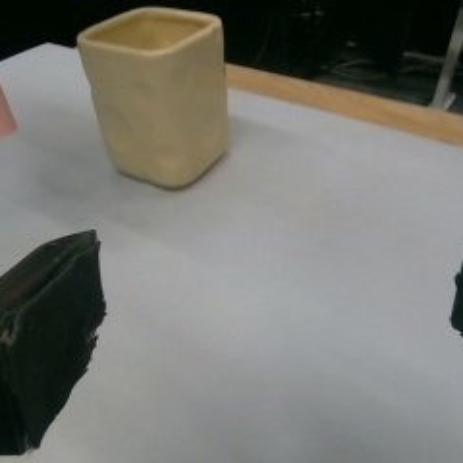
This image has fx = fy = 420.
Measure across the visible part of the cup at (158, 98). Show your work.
Physical size ≈ 9.8 cm
Edges: (93, 103), (226, 93)
Size in the image = √((226 - 93)² + (103 - 93)²) = 133 px
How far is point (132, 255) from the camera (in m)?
0.28
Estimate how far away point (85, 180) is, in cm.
35.1
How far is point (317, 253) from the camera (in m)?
0.28
